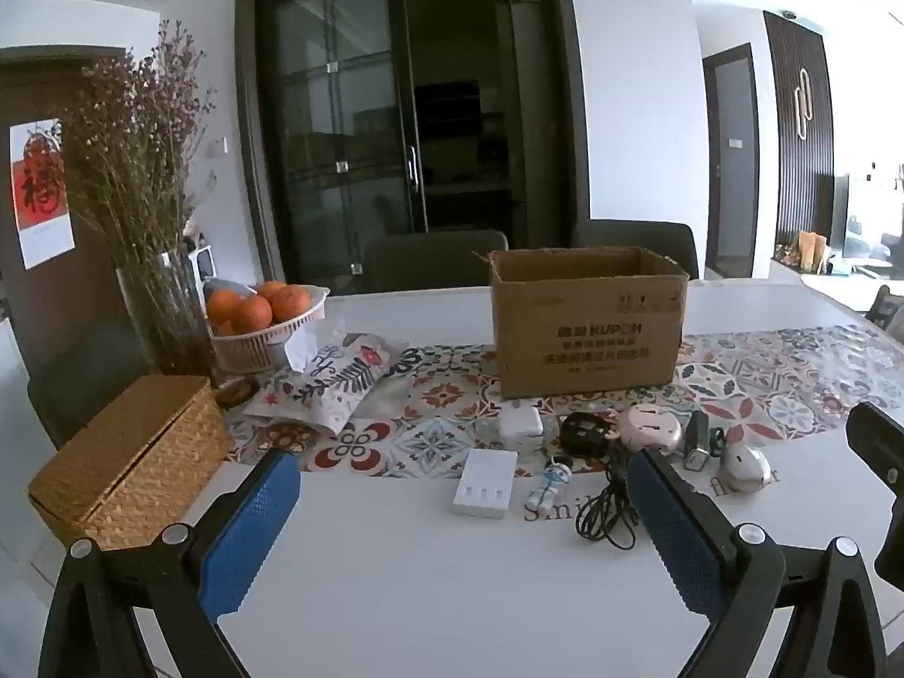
width of the white charger at [486, 480] in scene (centimetres):
4.8
